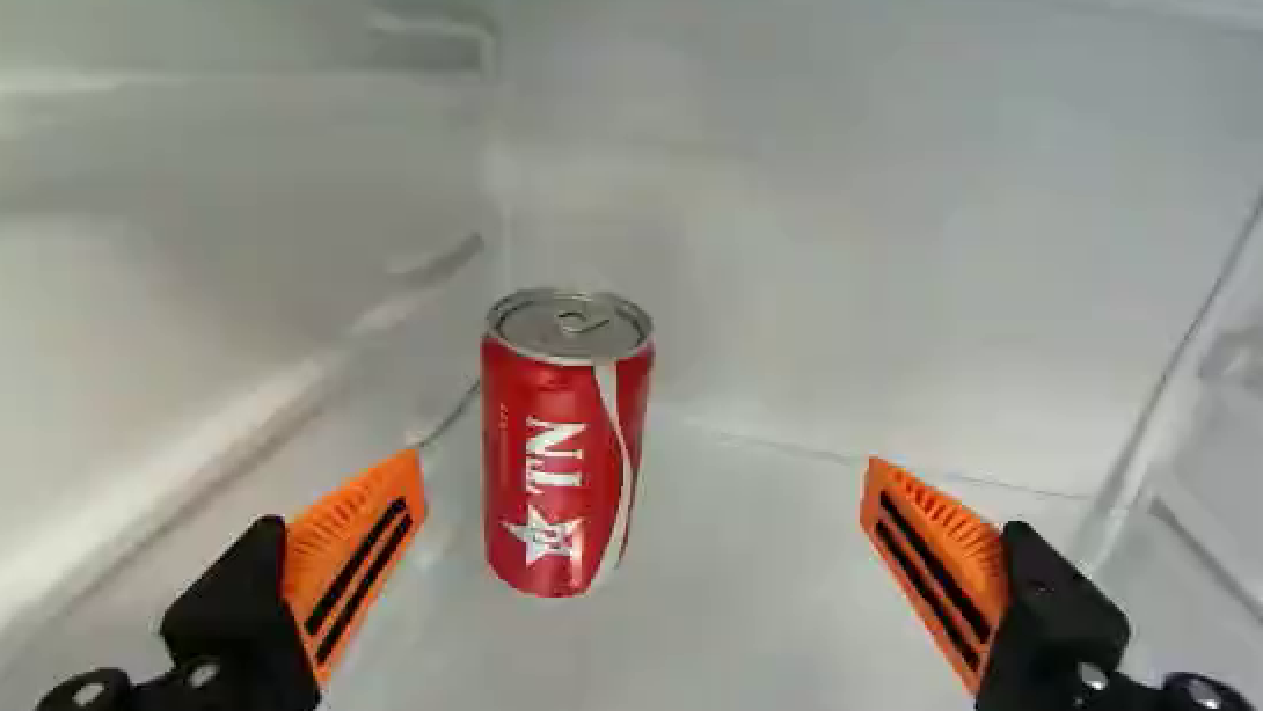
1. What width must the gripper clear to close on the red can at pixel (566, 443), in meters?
0.052
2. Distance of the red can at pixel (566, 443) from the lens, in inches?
6.7
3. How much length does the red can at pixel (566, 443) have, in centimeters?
11.1
